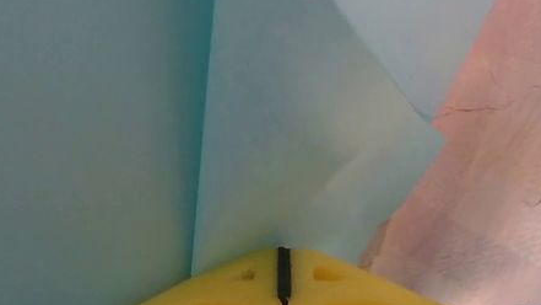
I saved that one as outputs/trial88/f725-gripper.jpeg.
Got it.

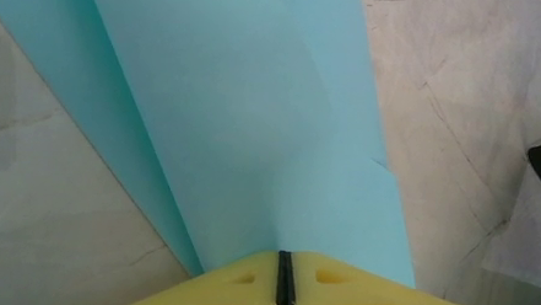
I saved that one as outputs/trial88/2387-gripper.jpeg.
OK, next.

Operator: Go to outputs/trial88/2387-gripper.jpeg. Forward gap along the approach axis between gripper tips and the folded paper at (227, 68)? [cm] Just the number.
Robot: 1.3
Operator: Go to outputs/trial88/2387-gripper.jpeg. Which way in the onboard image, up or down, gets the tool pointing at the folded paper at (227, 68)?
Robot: up
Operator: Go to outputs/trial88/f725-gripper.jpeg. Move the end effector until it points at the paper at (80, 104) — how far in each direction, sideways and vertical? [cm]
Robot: left 2.6, up 4.5
